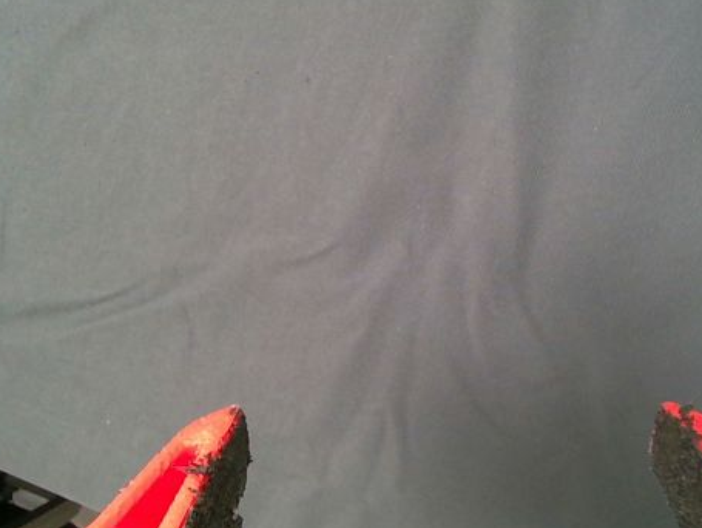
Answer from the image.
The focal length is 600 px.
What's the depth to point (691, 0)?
About 18.7cm

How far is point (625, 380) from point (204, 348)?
About 15.7cm

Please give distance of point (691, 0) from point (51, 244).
About 23.9cm

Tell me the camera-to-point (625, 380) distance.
About 20.8cm

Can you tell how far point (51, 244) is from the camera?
About 23.0cm

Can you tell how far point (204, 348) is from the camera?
About 22.9cm

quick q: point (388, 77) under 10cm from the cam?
No

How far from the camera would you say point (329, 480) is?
About 23.1cm

